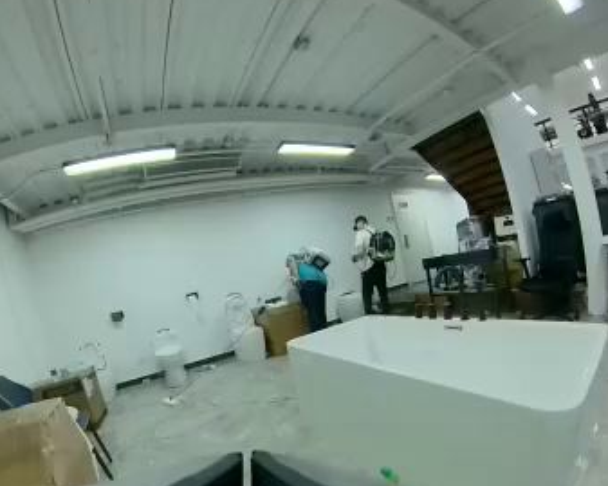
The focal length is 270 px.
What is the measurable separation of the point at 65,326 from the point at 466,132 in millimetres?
7029

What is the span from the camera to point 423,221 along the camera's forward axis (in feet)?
22.27

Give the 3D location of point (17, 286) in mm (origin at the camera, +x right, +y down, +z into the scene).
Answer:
(-3666, 293, 2344)

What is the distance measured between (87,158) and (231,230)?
2470 mm

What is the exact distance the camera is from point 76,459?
66.9cm

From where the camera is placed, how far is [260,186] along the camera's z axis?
16.006 feet

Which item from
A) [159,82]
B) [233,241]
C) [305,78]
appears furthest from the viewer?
[233,241]

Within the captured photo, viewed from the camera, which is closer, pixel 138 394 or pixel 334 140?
pixel 138 394

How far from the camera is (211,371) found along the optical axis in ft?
10.69

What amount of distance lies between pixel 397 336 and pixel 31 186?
439.9cm

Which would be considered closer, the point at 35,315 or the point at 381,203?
the point at 35,315

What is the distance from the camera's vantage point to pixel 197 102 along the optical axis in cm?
274.2

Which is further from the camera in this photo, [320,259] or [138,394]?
[320,259]

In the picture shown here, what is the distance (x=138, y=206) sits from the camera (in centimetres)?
384.7

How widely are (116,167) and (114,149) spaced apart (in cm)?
39.3

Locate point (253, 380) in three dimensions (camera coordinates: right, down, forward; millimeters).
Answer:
(-515, 1464, 2634)

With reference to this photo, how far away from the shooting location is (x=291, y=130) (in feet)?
13.07

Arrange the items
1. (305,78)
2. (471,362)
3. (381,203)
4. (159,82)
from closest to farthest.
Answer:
(471,362) < (159,82) < (305,78) < (381,203)

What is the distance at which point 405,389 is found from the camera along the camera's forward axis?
0.84 metres

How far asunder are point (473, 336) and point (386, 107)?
3595mm

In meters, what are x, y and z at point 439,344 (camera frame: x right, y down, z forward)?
(0.778, 0.520, 1.421)

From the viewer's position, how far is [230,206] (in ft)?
15.04

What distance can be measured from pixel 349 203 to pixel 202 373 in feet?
14.22
